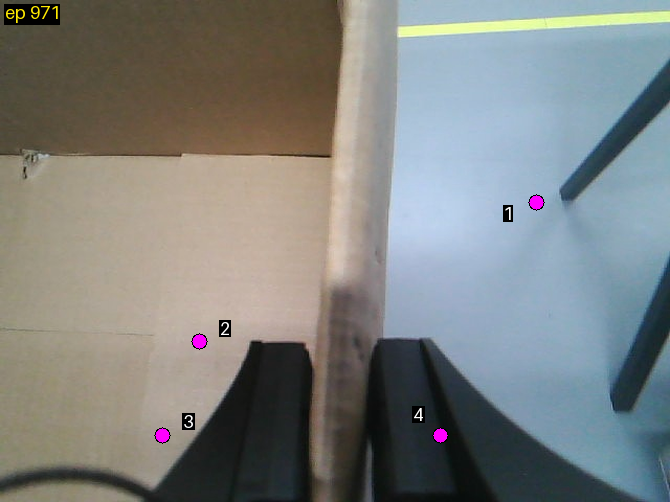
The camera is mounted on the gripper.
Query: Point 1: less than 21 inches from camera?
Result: No
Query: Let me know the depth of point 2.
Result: Around 12.6 inches.
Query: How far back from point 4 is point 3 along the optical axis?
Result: Depth difference is 8.6 inches.
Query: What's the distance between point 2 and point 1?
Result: Looks like 43.0 inches.
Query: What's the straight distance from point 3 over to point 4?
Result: Around 10.4 inches, point to point.
